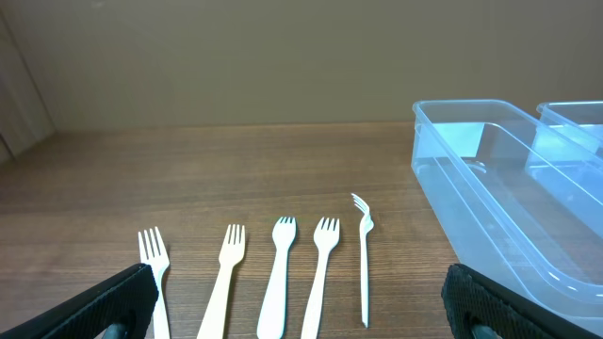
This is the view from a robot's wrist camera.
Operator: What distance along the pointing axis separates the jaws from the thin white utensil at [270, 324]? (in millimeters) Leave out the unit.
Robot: 103
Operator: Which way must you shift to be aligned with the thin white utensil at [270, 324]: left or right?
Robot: left
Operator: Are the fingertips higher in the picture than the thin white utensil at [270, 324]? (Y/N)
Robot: Y
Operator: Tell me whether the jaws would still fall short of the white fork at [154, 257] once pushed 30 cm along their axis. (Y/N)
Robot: N
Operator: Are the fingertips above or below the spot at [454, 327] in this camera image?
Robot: above
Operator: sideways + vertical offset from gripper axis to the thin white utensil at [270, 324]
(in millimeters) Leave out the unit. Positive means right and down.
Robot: [-26, 159]
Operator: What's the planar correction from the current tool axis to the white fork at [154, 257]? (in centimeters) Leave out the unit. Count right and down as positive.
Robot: [-16.0, 15.8]
